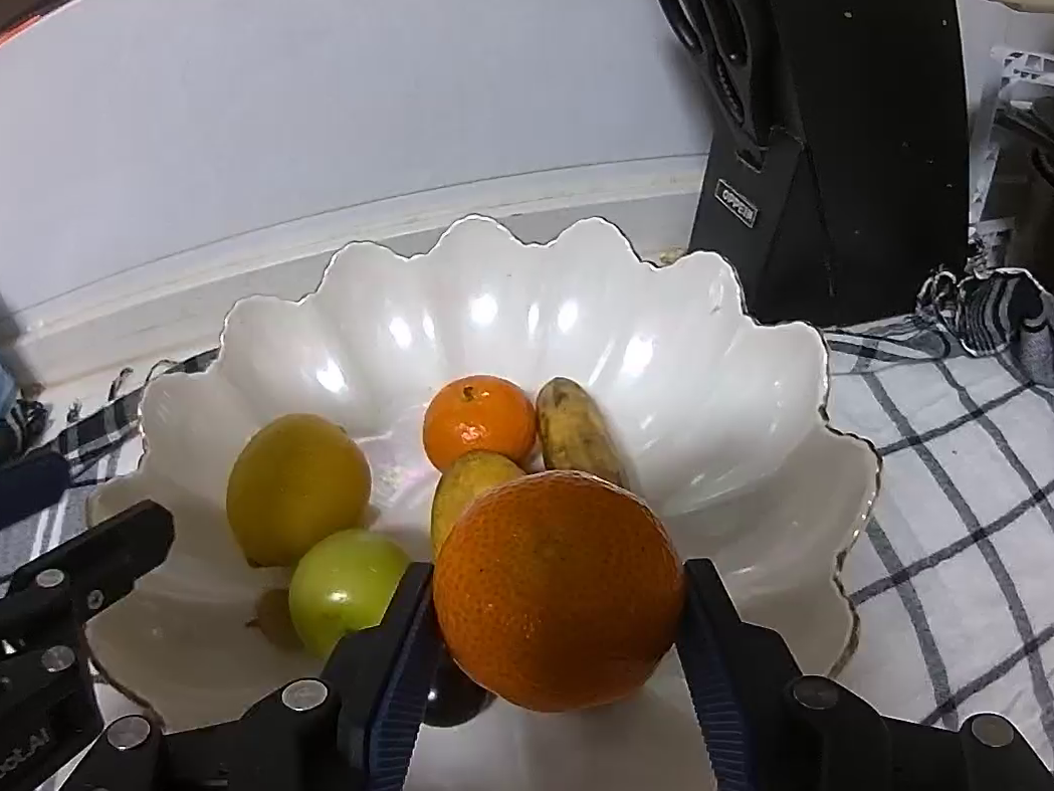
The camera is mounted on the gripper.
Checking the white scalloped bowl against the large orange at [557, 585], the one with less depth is the large orange.
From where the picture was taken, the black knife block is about 11 inches away.
